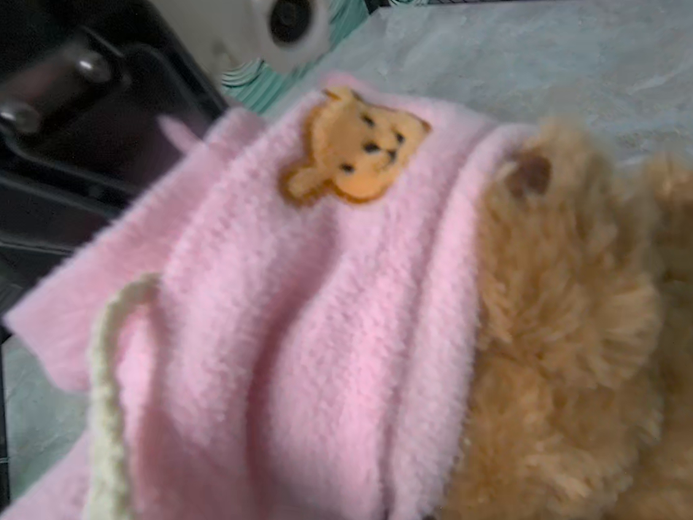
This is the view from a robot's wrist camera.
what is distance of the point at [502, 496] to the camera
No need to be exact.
8cm from the camera.
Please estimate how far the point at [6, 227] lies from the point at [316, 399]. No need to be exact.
Approximately 8cm.
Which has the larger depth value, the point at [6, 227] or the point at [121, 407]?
The point at [6, 227] sits farther back.
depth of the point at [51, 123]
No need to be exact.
I'd estimate 10cm.
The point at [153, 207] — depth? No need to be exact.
9cm, roughly.
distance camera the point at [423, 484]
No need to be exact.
About 7cm from the camera.
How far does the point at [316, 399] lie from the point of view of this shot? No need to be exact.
The depth is 8cm.
